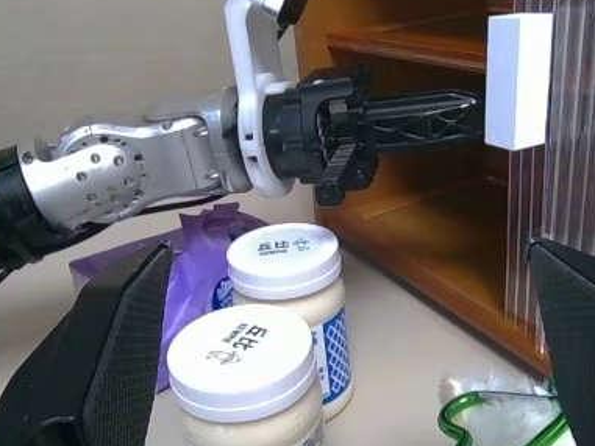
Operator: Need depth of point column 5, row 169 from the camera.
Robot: 12.3 in
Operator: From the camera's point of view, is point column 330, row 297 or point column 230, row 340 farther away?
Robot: point column 330, row 297
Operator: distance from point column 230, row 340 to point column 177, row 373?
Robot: 0.9 in
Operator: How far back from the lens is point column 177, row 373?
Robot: 8.5 in
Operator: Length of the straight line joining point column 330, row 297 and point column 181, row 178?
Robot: 4.1 in
